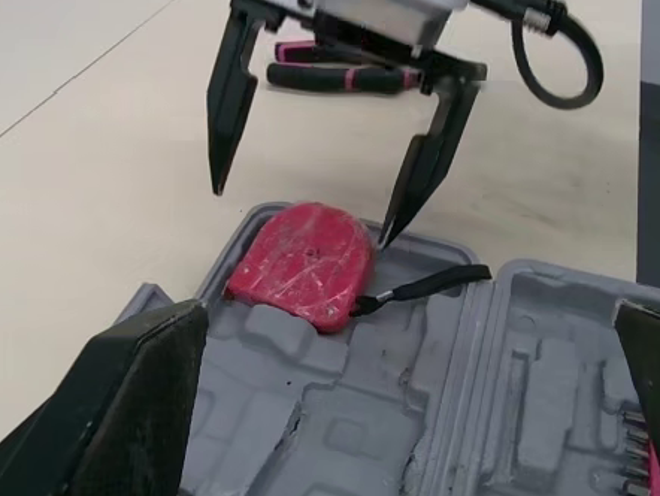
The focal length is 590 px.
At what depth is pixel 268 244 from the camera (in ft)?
0.944

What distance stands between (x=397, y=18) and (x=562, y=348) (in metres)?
0.153

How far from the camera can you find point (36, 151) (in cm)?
37.9

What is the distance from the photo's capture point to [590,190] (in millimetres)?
340

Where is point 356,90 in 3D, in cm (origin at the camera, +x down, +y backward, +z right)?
(-10.9, -41.2, 1.9)

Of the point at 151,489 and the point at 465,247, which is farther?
the point at 465,247

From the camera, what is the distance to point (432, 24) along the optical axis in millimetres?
182

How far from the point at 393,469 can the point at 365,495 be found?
0.59 inches

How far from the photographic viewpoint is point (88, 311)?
289 millimetres

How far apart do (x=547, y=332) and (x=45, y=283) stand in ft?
0.804

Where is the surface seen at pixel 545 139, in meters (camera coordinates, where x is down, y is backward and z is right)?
(-0.070, -0.376, 0.141)

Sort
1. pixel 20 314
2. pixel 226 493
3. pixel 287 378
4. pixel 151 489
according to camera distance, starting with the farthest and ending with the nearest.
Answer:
1. pixel 20 314
2. pixel 287 378
3. pixel 226 493
4. pixel 151 489

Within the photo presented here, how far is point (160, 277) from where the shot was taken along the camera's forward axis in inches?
11.91

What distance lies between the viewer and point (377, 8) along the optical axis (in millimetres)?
183

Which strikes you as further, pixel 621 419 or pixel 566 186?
pixel 566 186

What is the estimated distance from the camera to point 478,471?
21.0 centimetres

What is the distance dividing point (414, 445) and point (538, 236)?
0.483 ft
